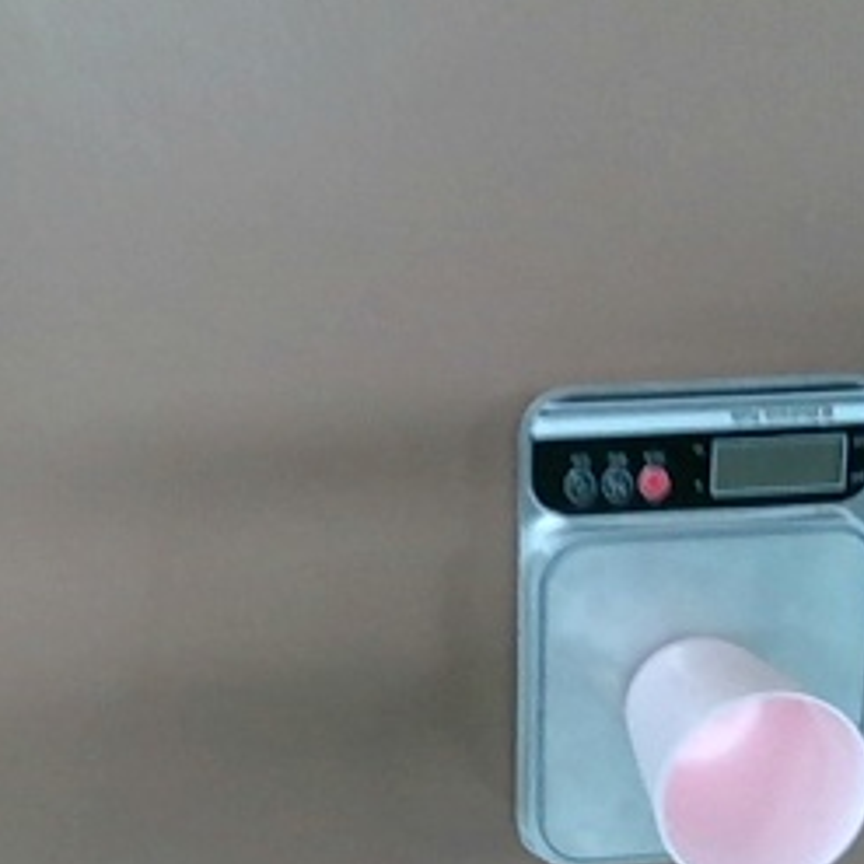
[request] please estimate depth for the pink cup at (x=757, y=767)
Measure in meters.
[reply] Estimated at 0.459 m.
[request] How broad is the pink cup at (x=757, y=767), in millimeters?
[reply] It's about 96 mm across.
